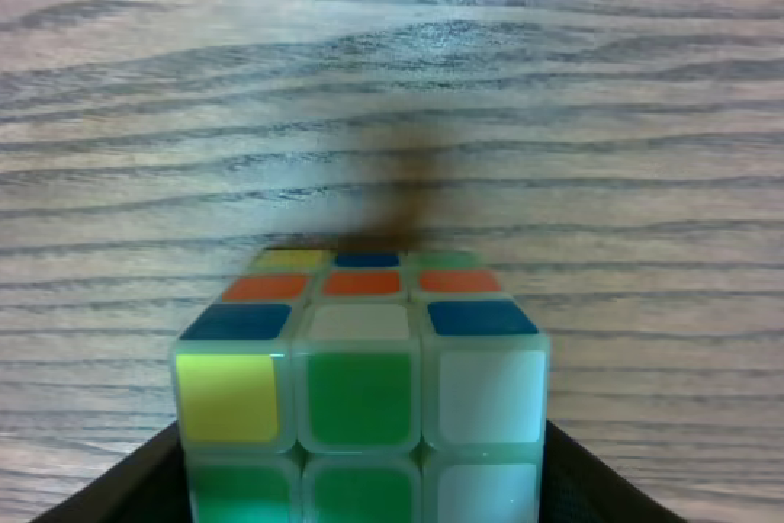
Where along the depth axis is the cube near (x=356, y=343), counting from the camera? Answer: Roughly 7 centimetres from the viewpoint.
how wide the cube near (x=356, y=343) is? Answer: That'd be about 2 centimetres.
